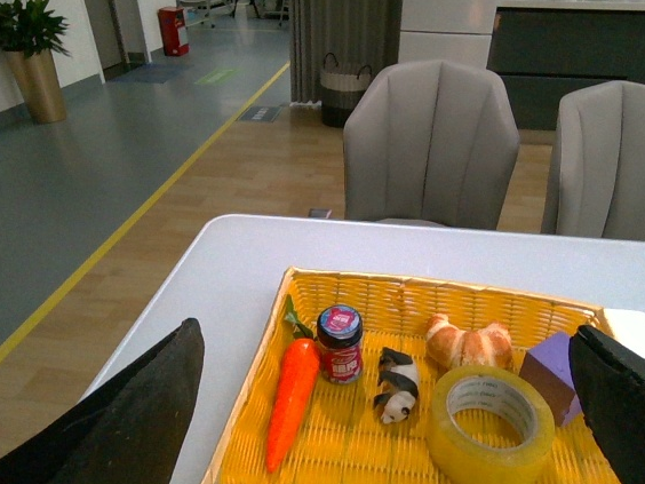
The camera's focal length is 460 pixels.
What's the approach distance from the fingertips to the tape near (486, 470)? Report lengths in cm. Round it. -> 15 centimeters
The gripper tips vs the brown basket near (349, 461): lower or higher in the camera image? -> Higher
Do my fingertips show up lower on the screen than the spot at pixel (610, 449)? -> No
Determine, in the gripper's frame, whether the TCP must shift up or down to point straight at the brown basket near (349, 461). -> Down
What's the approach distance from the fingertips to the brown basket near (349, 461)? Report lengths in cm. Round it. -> 19 centimeters
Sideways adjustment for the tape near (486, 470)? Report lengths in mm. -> Right: 113 millimeters
